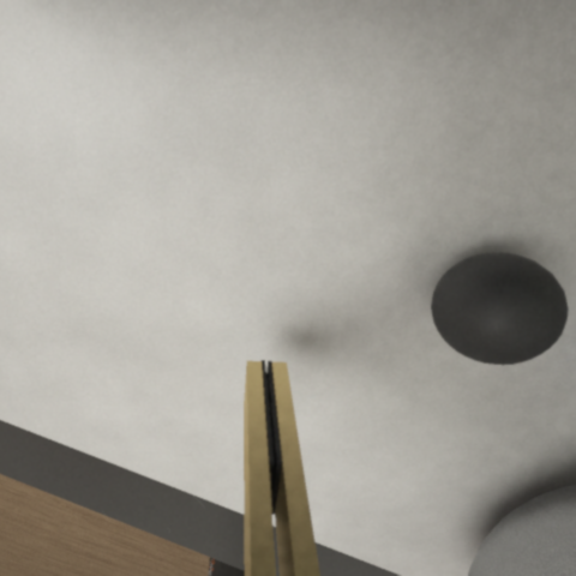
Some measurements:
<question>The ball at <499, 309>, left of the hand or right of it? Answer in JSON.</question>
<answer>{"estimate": "right"}</answer>
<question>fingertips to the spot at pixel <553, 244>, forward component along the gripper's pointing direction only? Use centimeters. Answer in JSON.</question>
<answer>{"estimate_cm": 1.7}</answer>
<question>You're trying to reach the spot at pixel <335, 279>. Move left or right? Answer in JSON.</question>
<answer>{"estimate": "right"}</answer>
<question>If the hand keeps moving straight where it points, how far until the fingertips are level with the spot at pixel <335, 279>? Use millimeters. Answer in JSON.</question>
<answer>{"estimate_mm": 19}</answer>
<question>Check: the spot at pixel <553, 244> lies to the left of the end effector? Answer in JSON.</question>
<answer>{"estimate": false}</answer>
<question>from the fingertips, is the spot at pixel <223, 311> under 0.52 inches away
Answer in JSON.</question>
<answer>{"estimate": false}</answer>
